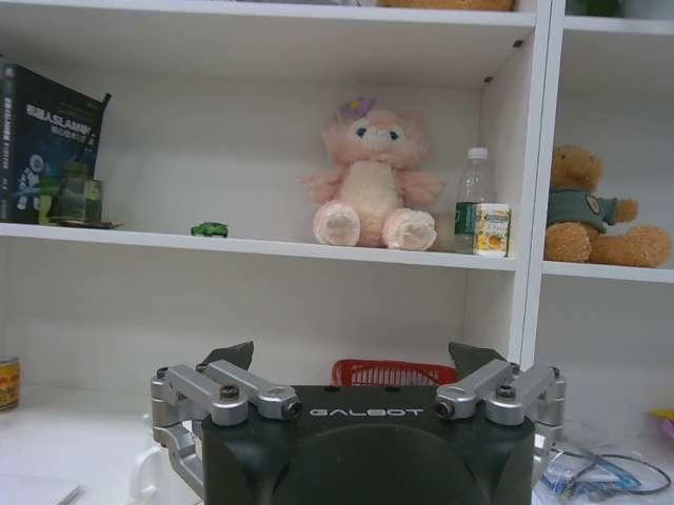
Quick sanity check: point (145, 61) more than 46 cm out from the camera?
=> Yes.
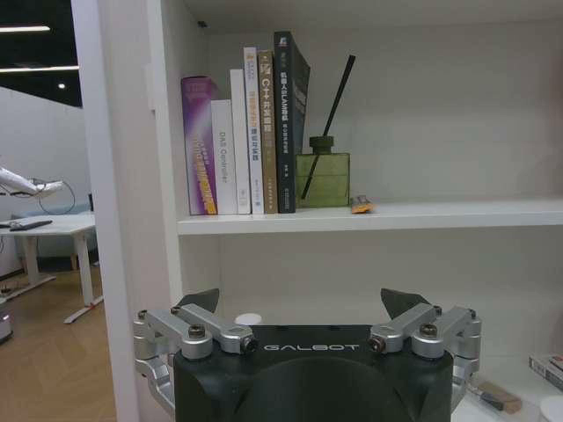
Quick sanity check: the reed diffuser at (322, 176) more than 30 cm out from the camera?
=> Yes.
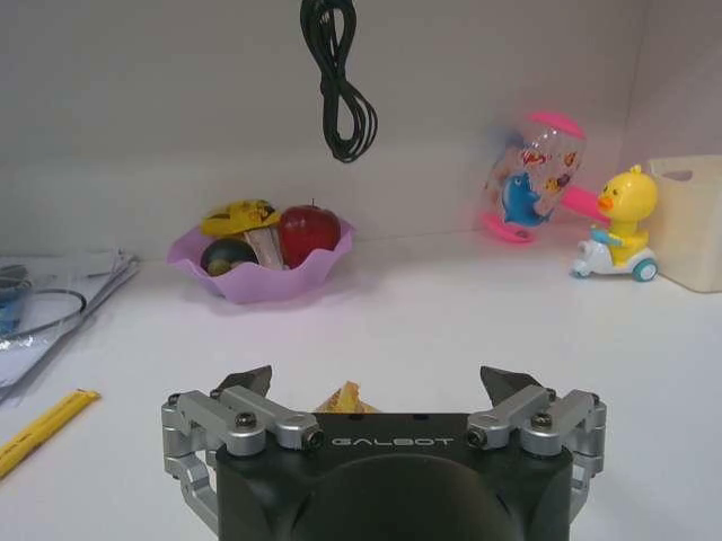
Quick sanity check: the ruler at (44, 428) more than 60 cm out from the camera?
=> No.
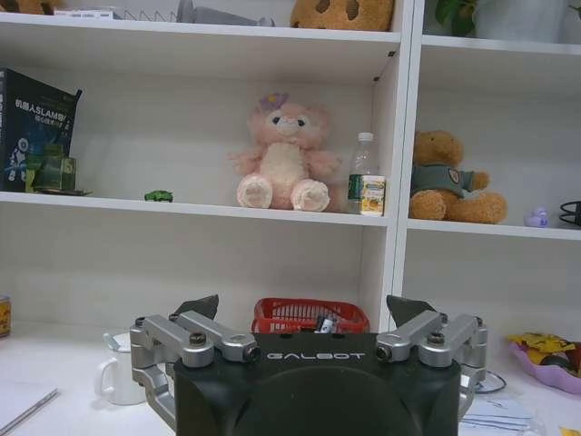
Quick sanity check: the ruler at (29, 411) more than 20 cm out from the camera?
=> Yes.
